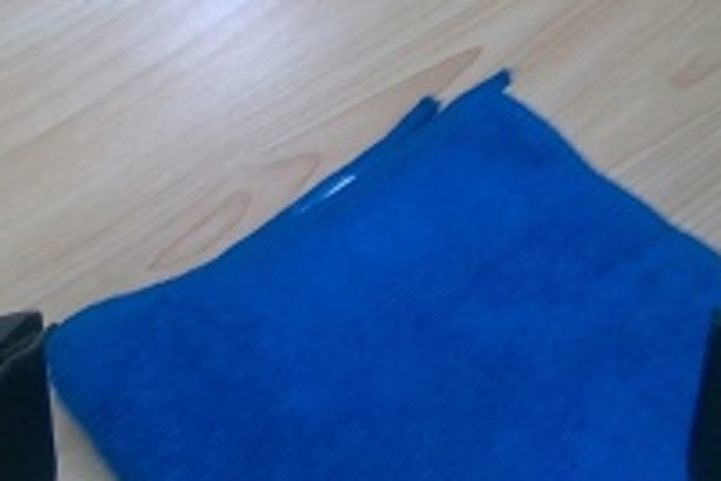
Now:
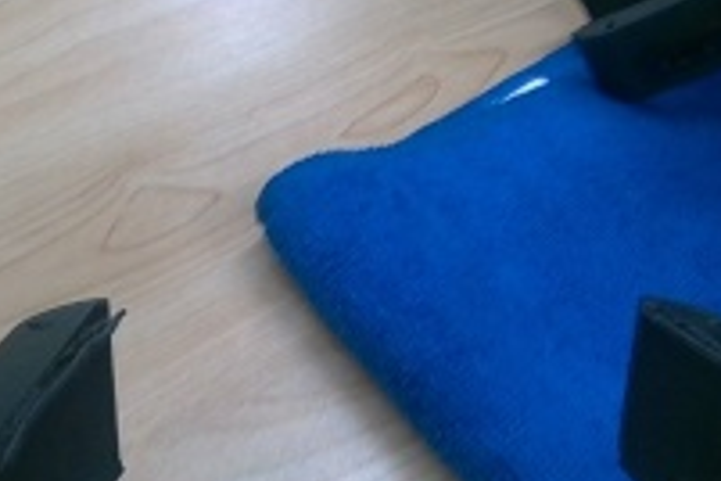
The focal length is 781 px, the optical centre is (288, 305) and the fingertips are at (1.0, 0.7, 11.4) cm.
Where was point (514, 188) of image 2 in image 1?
[310, 302]
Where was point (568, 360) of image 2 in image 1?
out of view
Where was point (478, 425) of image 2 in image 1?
out of view
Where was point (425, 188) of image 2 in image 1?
[214, 316]
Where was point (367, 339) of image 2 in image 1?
out of view
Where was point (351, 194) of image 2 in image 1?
[122, 342]
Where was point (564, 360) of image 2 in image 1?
out of view
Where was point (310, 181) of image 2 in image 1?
[82, 333]
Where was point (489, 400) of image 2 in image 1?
out of view
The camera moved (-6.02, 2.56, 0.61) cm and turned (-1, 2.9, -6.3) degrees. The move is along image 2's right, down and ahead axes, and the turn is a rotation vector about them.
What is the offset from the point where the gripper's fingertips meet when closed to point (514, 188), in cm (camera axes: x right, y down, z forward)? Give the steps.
Match in image 1: (310, 302)
Lens distortion: small
Without the rotation = (310, 302) rotated by (1, -2.9, 6.3) degrees = (271, 289)
Disparity in x = 271 - 514 = -243 px
Pixels from centre = 271 - 288 = -17 px
Depth = (focal length * move right - pixels from centre * move ahead) / disparity = (781 * (-6.02) - (-17) * 0.61) / (-243) = (-4701.62 - (-10.37)) / (-243) = -4691.25 / (-243) = 19.3 cm
Right of the camera = (x - centre x) * depth / focal length = (514 - 288) * 19.3 / 781 = 5.6 cm
Down from the camera = (y - centre y) * depth / focal length = (188 - 305) * 19.3 / 781 = -2.9 cm
From the fingertips = (right, down, depth) - fingertips = (5.6, -2.9, 19.3) - (1.0, 0.7, 11.4) = (4.6, -3.6, 7.9) cm
Between the fingers? no
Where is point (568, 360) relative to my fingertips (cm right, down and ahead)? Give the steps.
Match in image 1: out of view, so can't triangulate
Depth by eye: about 16.7 cm
Right of the camera = (x - centre x) * depth / focal length = (568 - 288) * 16.7 / 781 = 6.0 cm
Down from the camera = (y - centre y) * depth / focal length = (360 - 305) * 16.7 / 781 = 1.2 cm
From the fingertips = (right, down, depth) - fingertips = (6.0, 1.2, 16.7) - (1.0, 0.7, 11.4) = (5.0, 0.5, 5.3) cm
Between the fingers? no
